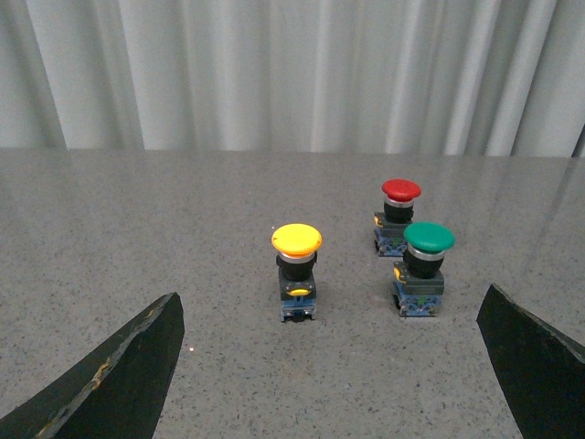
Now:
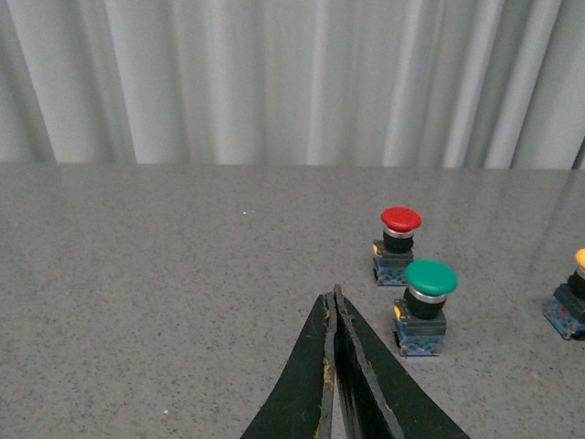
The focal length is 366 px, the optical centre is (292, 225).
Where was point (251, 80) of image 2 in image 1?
[257, 67]
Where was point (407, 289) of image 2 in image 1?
[406, 249]
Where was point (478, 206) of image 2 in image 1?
[478, 188]
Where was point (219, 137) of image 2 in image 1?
[225, 124]
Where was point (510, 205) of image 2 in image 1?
[510, 188]
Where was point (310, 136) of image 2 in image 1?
[314, 123]
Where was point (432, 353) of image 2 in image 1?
[431, 314]
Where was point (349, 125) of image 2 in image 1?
[352, 113]
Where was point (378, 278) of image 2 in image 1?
[379, 249]
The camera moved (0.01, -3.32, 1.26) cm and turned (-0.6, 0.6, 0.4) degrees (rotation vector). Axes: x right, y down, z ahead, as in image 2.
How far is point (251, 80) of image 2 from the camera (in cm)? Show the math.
In image 1: (257, 67)
Lens distortion: small
Without the rotation = (257, 67) rotated by (0.6, -0.6, -0.4) degrees = (252, 63)
Disparity in y = 63 - 80 = -17 px
Pixels from centre = 63 - 225 = -162 px
Depth = (focal length × move down - pixels from centre × move ahead) / disparity = (366 × (-3.32) - (-162) × 1.26) / (-17) = (-1215.12 - (-204.12)) / (-17) = -1011 / (-17) = 59.5 cm
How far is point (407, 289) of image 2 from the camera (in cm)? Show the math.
In image 1: (406, 249)
Lens distortion: small
Without the rotation = (406, 249) rotated by (0.6, -0.6, -0.4) degrees = (402, 244)
Disparity in y = 244 - 289 = -45 px
Pixels from centre = 244 - 225 = 19 px
Depth = (focal length × move down - pixels from centre × move ahead) / disparity = (366 × (-3.32) - 19 × 1.26) / (-45) = (-1215.12 - 23.94) / (-45) = -1239.06 / (-45) = 27.5 cm
